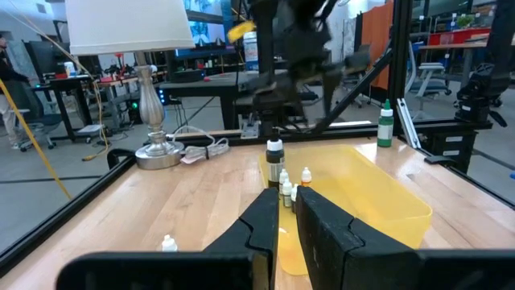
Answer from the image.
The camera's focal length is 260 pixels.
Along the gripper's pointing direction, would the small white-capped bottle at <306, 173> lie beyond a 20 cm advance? yes
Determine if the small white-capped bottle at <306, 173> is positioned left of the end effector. no
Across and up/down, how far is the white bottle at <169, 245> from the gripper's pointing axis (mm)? 126 left, 174 down
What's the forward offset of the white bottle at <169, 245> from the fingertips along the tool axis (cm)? 17.1
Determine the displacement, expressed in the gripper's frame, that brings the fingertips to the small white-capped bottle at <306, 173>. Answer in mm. 73 right, 147 down, 325 forward
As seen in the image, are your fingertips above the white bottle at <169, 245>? yes
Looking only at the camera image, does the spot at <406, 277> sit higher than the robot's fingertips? no
